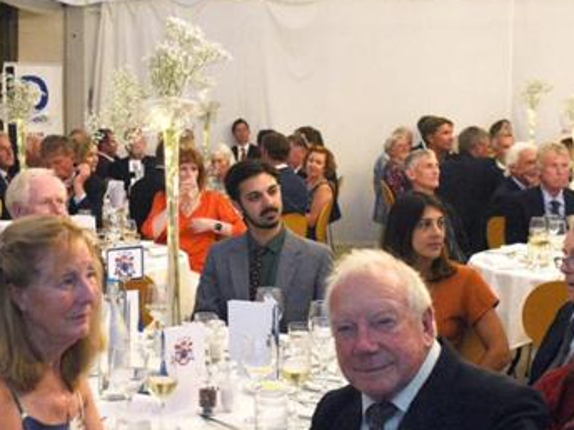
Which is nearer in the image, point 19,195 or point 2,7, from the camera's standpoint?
point 19,195

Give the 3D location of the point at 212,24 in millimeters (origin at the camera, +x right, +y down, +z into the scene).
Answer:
(-970, -2479, 15725)

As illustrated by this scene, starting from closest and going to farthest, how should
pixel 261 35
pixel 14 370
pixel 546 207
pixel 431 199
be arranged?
1. pixel 14 370
2. pixel 431 199
3. pixel 546 207
4. pixel 261 35

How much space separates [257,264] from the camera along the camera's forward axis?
4.93 meters

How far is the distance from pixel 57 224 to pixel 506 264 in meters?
4.76

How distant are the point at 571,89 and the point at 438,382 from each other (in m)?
13.8

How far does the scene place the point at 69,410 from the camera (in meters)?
2.75

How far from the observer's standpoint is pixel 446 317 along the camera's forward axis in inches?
188

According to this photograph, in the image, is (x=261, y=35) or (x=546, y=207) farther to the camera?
(x=261, y=35)

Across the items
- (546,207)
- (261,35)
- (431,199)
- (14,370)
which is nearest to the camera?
(14,370)

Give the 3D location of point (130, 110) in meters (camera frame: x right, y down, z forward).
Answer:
(-1.16, -0.78, 8.92)

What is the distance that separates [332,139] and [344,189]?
67cm

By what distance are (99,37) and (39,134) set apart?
265 cm

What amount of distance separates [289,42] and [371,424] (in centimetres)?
1344

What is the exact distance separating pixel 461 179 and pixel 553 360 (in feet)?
18.9

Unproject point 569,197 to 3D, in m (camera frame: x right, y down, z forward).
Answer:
(1.86, -0.11, 8.26)

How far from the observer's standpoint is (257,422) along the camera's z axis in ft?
10.8

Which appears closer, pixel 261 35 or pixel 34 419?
pixel 34 419

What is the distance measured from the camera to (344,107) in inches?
621

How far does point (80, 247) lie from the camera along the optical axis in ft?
9.19

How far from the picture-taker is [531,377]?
448 cm

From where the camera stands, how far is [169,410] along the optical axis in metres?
3.30

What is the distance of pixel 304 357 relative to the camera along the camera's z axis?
3636mm
